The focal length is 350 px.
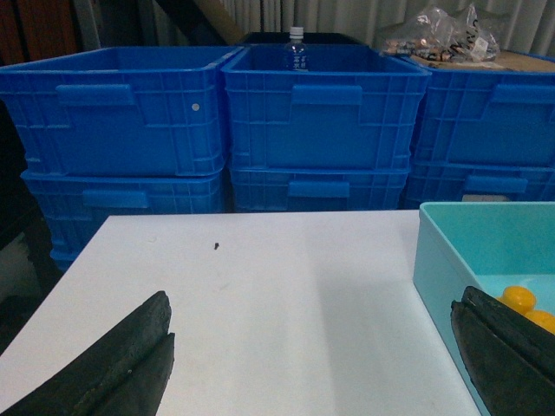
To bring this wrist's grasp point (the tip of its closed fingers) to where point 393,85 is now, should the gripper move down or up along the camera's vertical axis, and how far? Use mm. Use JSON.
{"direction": "up", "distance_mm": 220}

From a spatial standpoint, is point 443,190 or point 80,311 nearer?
point 80,311

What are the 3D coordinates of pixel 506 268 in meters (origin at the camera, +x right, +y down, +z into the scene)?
(0.272, 0.064, 0.431)

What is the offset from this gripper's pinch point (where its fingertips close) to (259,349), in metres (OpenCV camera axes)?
(-0.035, 0.109, 0.247)

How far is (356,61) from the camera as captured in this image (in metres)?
0.89

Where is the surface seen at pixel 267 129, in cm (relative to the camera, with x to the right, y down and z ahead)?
(-3.0, -14.1, 56.5)

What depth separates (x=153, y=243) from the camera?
50.2 cm

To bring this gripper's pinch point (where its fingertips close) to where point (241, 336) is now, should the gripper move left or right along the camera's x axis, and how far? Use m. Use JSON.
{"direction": "left", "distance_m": 0.054}

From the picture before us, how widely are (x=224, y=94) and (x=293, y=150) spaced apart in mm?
144

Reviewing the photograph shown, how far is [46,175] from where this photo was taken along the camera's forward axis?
21.80 inches

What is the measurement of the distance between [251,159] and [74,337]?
360 millimetres

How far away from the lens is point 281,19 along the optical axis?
1.87 m

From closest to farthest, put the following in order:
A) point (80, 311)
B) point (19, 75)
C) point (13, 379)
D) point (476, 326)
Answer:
point (476, 326) → point (13, 379) → point (80, 311) → point (19, 75)

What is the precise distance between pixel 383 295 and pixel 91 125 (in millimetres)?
472

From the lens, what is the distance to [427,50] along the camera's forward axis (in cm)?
74.1

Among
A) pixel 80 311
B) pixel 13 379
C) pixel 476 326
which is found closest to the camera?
pixel 476 326

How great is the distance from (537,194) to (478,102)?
22.2 cm

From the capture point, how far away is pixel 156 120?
0.51m

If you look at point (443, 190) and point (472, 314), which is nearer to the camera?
point (472, 314)

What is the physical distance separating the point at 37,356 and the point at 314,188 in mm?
432

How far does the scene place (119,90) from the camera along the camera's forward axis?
0.48m

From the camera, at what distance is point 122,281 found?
1.431ft

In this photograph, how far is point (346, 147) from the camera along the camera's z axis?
0.58 m

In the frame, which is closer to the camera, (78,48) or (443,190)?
(443,190)

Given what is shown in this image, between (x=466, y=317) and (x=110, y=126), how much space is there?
544 mm

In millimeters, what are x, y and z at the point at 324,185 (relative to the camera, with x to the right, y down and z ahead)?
(66, -53, 598)

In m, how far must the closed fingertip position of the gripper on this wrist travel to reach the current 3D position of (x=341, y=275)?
0.35
